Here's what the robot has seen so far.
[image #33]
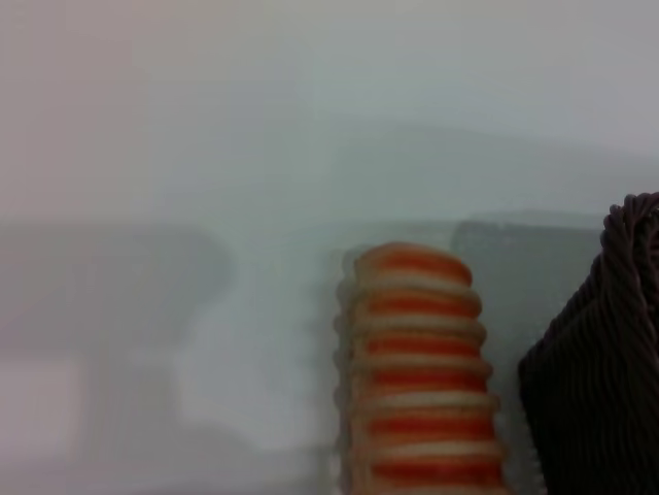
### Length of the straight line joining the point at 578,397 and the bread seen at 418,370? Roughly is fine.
65 mm.

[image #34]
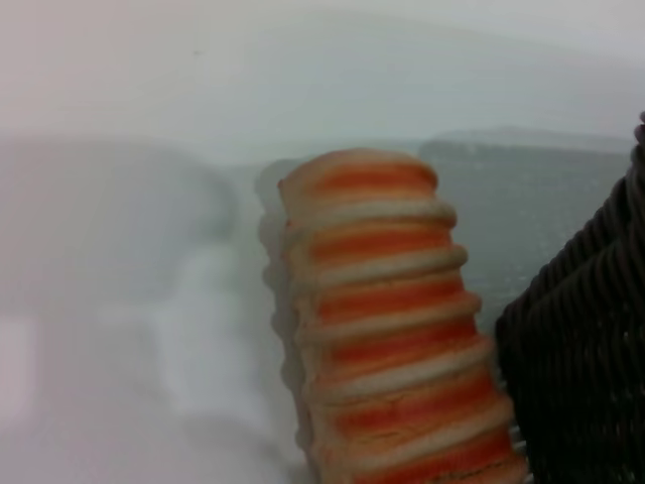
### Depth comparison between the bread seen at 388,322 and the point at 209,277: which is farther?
The point at 209,277.

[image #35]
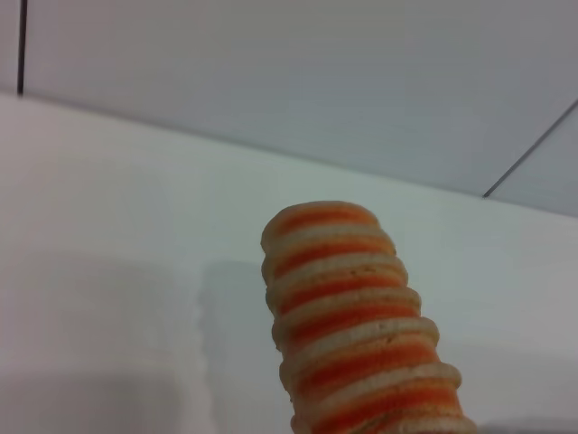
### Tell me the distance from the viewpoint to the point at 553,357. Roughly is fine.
409 mm.

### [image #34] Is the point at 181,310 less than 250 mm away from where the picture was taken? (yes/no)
Yes.

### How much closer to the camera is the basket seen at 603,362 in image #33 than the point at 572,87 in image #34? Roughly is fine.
69 mm.

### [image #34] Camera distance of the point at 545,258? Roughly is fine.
256 mm.

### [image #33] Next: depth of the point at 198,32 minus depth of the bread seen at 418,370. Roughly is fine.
79 mm.

